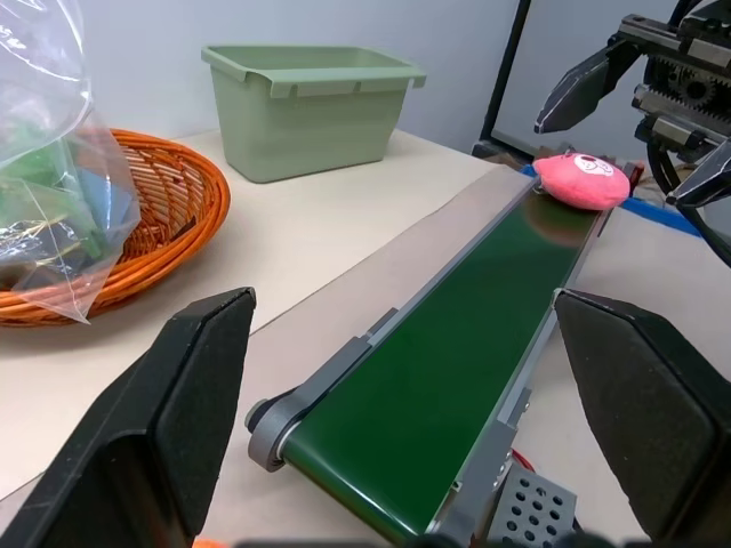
distance from camera to the pink toy?
A: 282 mm B: 801 mm C: 1351 mm D: 475 mm
D

What length does the pink toy have?
A: 54 mm B: 105 mm C: 28 mm
B

